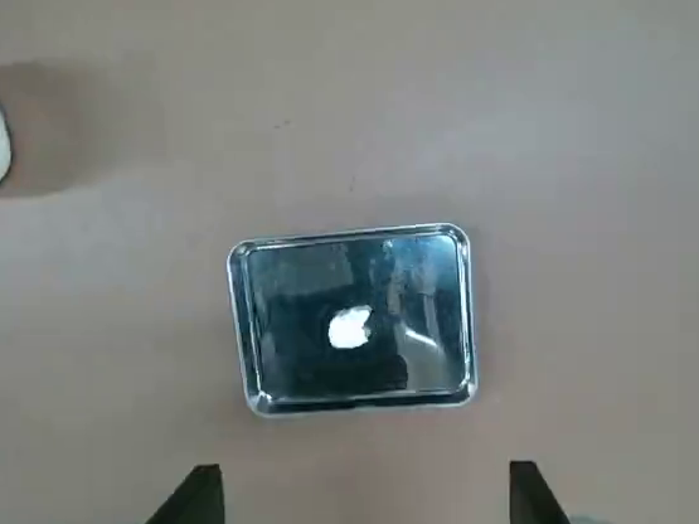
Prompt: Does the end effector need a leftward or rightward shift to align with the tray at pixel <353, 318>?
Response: left

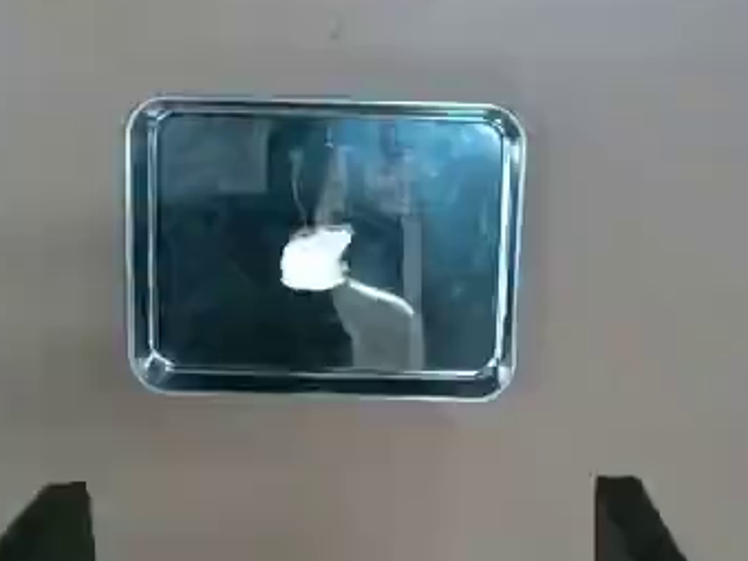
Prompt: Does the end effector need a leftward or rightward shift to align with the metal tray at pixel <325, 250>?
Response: left

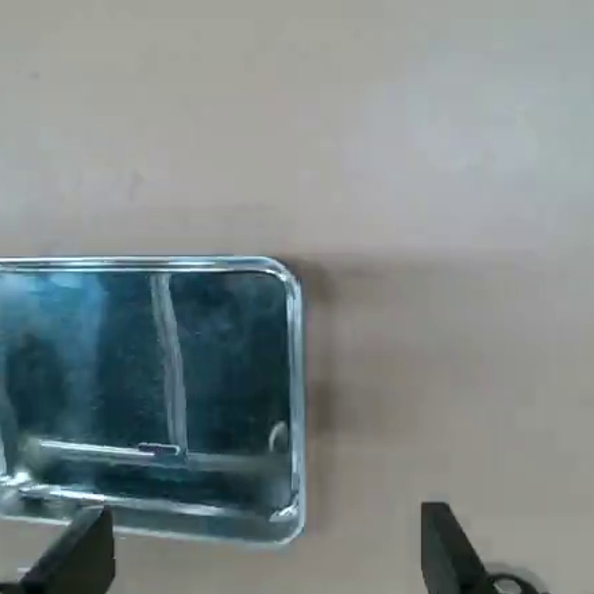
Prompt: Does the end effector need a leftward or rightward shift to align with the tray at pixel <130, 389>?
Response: left

